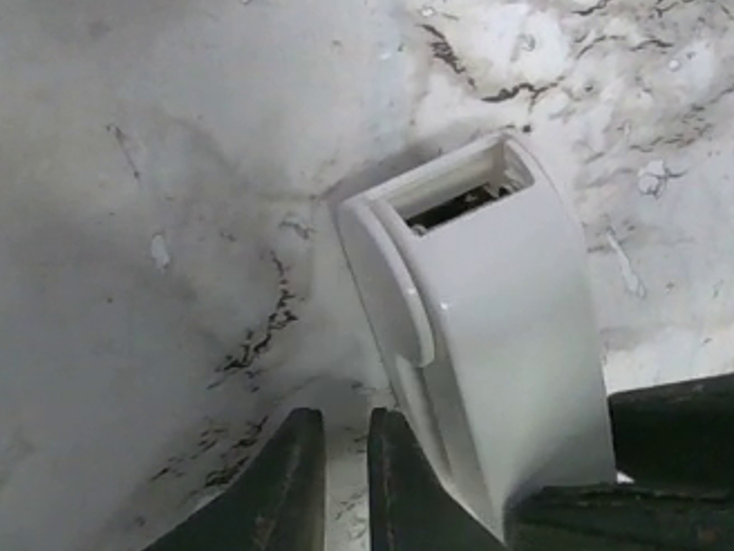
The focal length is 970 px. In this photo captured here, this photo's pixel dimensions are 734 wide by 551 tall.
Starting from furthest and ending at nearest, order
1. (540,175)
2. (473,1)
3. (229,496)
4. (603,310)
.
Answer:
(603,310) > (473,1) > (540,175) > (229,496)

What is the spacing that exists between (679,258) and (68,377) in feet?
0.410

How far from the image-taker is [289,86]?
13.5 centimetres

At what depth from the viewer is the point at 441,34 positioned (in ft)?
0.482

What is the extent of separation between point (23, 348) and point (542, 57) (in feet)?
0.303

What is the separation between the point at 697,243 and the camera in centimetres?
19.9

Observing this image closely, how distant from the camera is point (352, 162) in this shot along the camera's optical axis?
0.145 m

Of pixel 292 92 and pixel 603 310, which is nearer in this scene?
pixel 292 92

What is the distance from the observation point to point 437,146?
0.153 metres

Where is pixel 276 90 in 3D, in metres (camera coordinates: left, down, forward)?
(0.012, -0.025, 0.134)

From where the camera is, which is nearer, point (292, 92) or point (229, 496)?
point (229, 496)

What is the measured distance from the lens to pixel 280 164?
13.8 centimetres

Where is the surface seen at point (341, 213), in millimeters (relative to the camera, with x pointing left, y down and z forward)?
(4, -9, 138)

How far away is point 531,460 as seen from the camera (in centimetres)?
13.3

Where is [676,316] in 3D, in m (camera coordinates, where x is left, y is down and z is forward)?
(-0.065, 0.009, 0.202)

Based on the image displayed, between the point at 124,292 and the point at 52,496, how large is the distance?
0.098 ft

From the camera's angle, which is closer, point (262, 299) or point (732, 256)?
point (262, 299)

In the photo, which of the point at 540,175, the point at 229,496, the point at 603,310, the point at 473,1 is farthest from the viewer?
the point at 603,310

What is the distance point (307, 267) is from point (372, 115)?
0.024m

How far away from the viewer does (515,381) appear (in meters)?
0.127

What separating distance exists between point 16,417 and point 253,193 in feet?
0.142

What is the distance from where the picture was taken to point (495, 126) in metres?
0.158

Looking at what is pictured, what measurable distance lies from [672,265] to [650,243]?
1.0 cm
